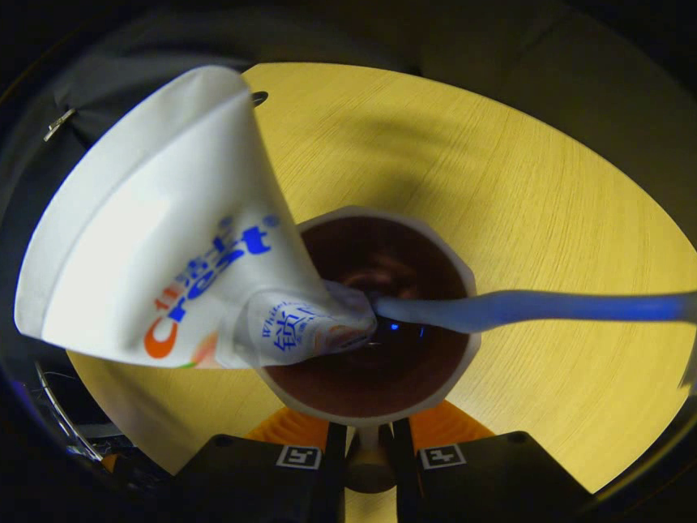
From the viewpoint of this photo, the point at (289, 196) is 24cm away.
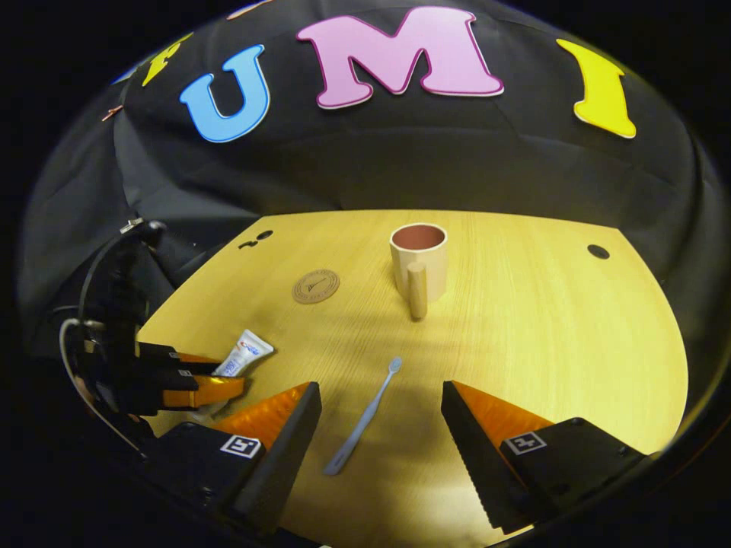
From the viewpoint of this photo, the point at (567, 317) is 25cm away.
